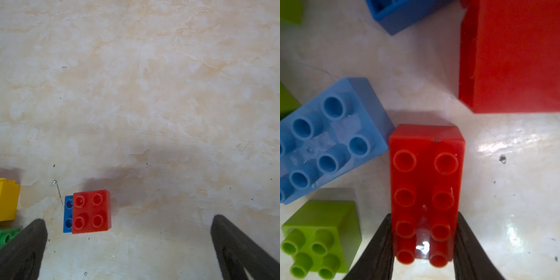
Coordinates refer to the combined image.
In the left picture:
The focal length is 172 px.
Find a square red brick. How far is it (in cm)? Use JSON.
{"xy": [92, 211], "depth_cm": 15.4}
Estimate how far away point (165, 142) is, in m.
0.233
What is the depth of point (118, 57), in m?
0.296
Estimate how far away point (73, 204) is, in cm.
15.7
